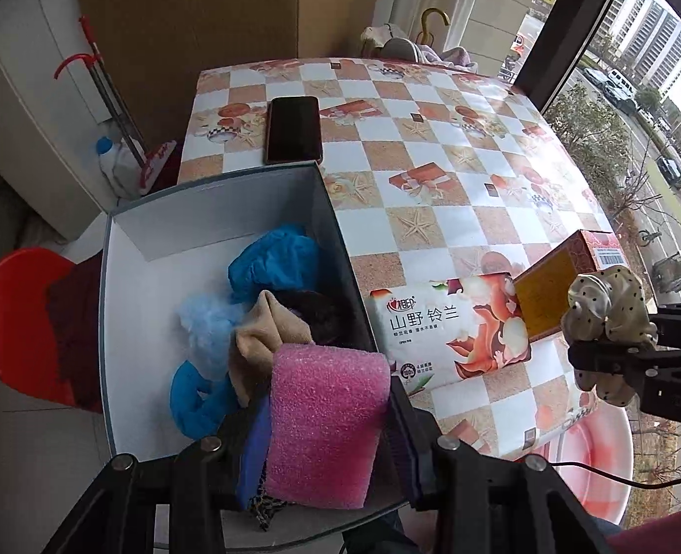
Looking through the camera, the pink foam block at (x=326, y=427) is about 100 mm away.
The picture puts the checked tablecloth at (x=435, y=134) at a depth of 450 mm.
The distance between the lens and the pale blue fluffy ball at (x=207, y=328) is 245 mm.
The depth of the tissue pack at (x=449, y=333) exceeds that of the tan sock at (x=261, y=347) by 63 mm.
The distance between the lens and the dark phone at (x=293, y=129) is 402 mm.
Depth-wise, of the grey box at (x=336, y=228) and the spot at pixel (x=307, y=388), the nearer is the spot at pixel (x=307, y=388).
